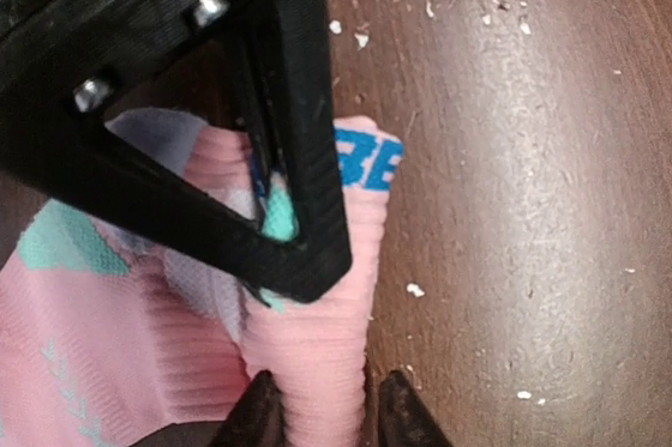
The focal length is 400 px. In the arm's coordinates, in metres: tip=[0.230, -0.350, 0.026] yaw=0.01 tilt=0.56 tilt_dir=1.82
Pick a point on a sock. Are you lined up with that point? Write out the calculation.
Sock: pixel (90, 348)
Going straight down, the gripper lands at: (330, 389)
Error right in the picture ≈ -0.084 m
Error up in the picture ≈ -0.002 m
Picture right, in the arm's axes = (cos(yaw), sin(yaw)) = (cos(0.01), sin(0.01)) = (1.000, 0.010)
Picture up, in the arm's axes = (-sin(yaw), cos(yaw)) = (-0.010, 1.000)
Move = error right · picture right + error up · picture up = -0.084 · (1.000, 0.010) + (-0.002) · (-0.010, 1.000) = (-0.084, -0.003) m
Target = tip + move = (0.230, -0.350) + (-0.084, -0.003) = (0.146, -0.353) m
Distance to move = √((-0.084)² + (-0.003)²) = 0.084 m
Lined up (within 0.02 m)? 0.084 ≥ 0.02, so no
